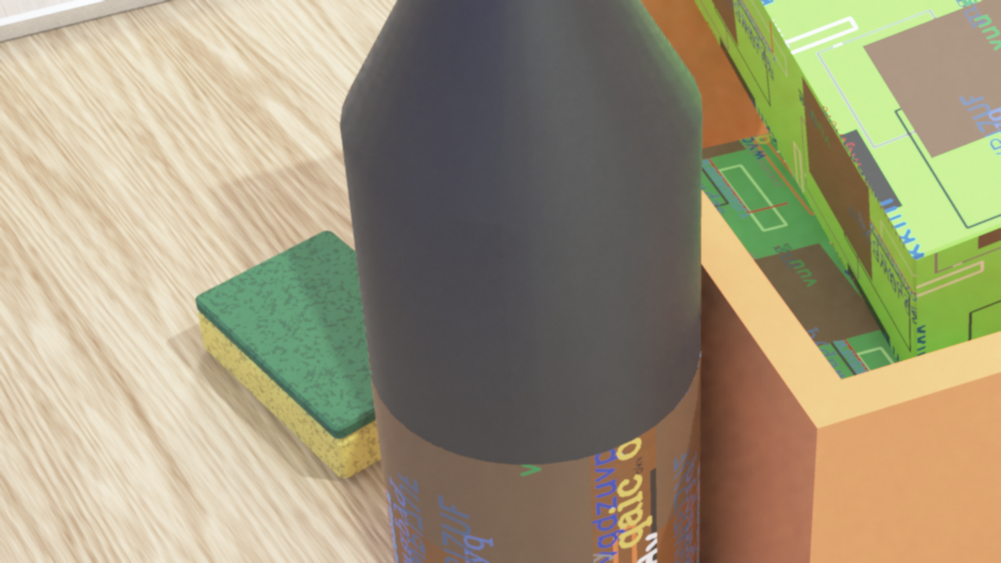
For this image, determine the depth of the sponge seen at column 301, row 346. Answer in a sentence.
By my estimate, the sponge seen at column 301, row 346 is 30.7 in from the camera.

What's the camera's distance to the surface at column 974, row 283? Answer in a sentence.
From the viewpoint of this photo, the surface at column 974, row 283 is 25.1 in away.

How far off is the sponge seen at column 301, row 346 from the surface at column 974, row 283? Answer in a sentence.
A straight line from the surface at column 974, row 283 to the sponge seen at column 301, row 346 would be 10.0 in long.

Which of these two is further from the camera: the surface at column 80, row 248, the surface at column 693, row 224? Answer in a sentence.
In terms of distance to the camera, between the surface at column 80, row 248 and the surface at column 693, row 224 the larger belongs to the surface at column 80, row 248.

